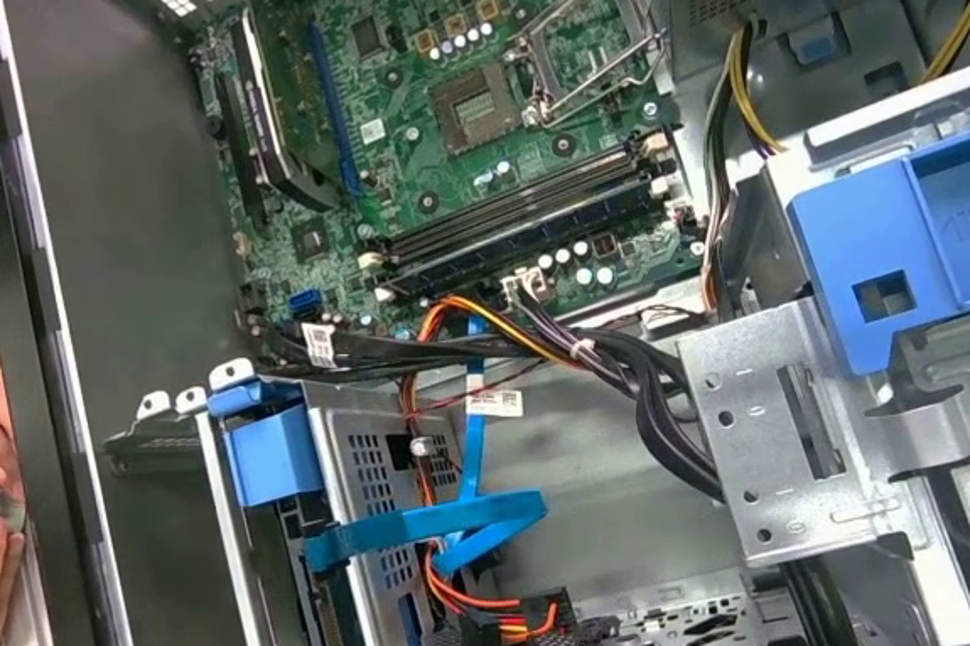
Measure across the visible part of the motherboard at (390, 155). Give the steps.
Physical size ≈ 25.8 cm
Edges: (226, 179), (677, 116)
Apparent size = √((677 - 226)² + (179 - 116)²) = 455 px
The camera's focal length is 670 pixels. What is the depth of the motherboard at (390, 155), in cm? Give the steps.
Distance = focal length · physical size / apparent size = 670 · 25.8 / 455 = 38.0 cm
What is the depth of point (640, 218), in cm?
31.9
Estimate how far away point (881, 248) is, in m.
0.15
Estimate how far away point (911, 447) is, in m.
0.15
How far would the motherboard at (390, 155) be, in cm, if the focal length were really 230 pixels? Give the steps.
Distance = focal length · physical size / apparent size = 230 · 25.8 / 455 = 13.0 cm
